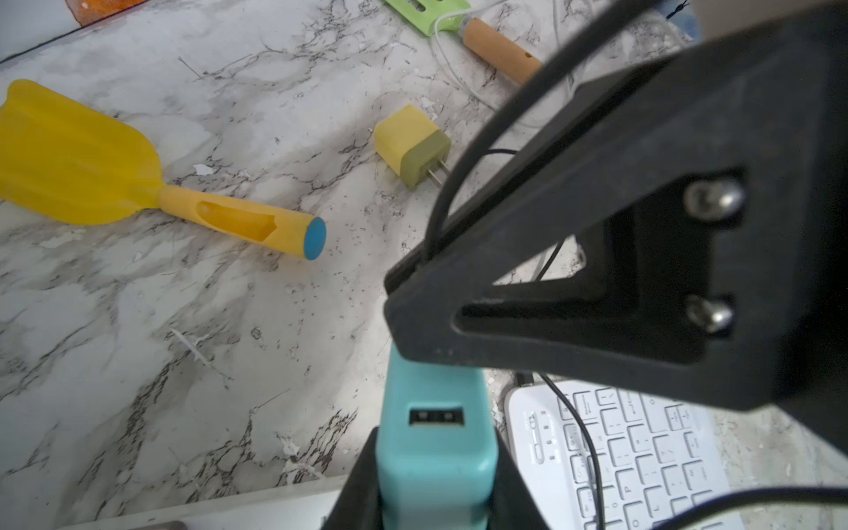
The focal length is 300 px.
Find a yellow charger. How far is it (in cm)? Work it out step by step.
Location: (410, 142)
Endpoints: (392, 169), (438, 128)
Size in pixels = sqrt((438 - 392)^2 + (169 - 128)^2) = 62 px
Actual size ≈ 4.5 cm
Depth = focal length * actual size / size in pixels = 300 * 4.5 / 62 = 21.8 cm
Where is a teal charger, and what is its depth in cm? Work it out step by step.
Location: (437, 444)
Endpoints: (377, 435), (497, 454)
Size in pixels = sqrt((497 - 377)^2 + (454 - 435)^2) = 121 px
Actual size ≈ 2.7 cm
Depth = focal length * actual size / size in pixels = 300 * 2.7 / 121 = 6.7 cm
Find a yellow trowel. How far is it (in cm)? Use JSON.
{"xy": [81, 170], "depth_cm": 18.3}
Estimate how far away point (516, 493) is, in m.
0.07
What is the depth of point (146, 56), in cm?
22.8
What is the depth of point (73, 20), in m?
0.23
